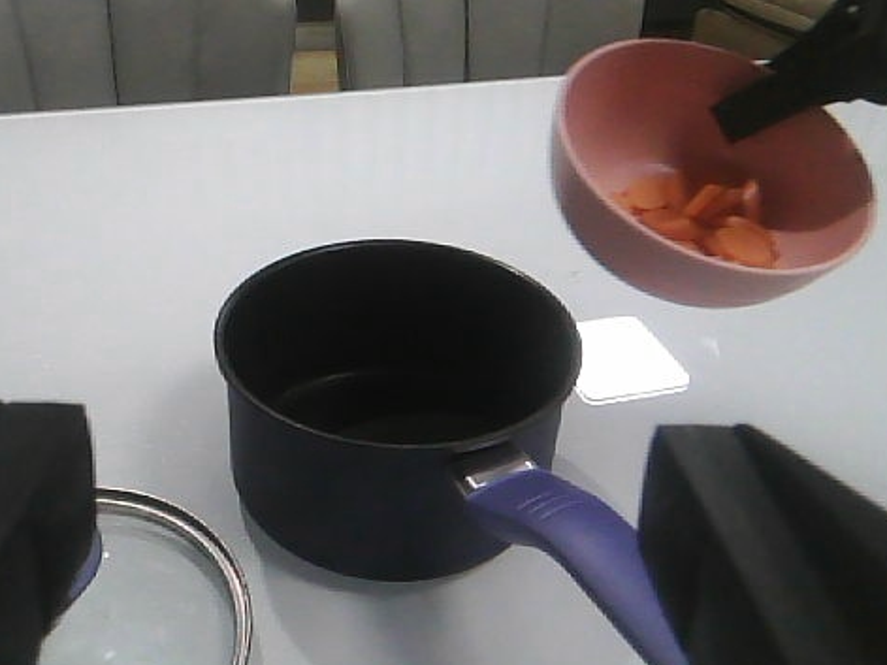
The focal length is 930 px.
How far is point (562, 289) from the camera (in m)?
0.632
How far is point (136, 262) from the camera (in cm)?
64.4
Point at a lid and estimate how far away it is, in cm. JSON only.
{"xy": [144, 658], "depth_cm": 37.9}
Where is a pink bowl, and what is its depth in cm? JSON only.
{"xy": [633, 106], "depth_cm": 42.4}
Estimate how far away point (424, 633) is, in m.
0.393
